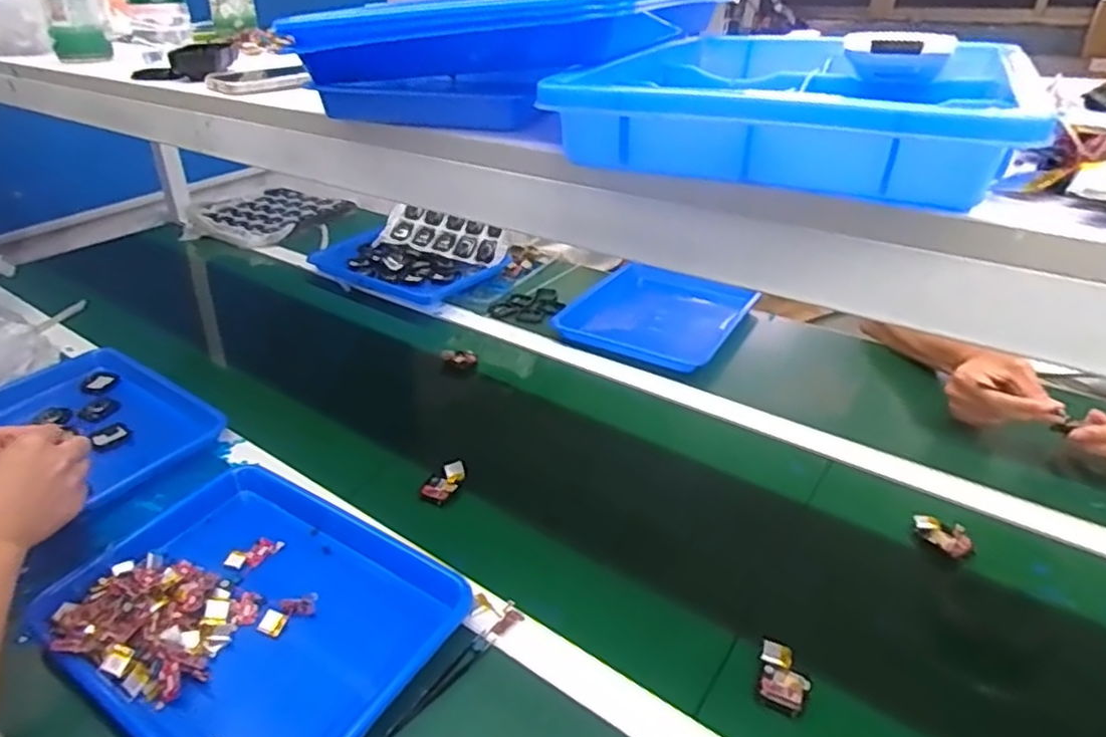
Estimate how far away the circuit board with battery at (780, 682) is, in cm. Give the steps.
Endpoints: (783, 644), (783, 713)
Real size ≈ 5.6 cm
Apparent size = 713 - 644 = 69 px
Focal length ≈ 680 px
Distance from the camera = focal length × real size / apparent size = 680 × 5.6 / 69 = 55.2 cm
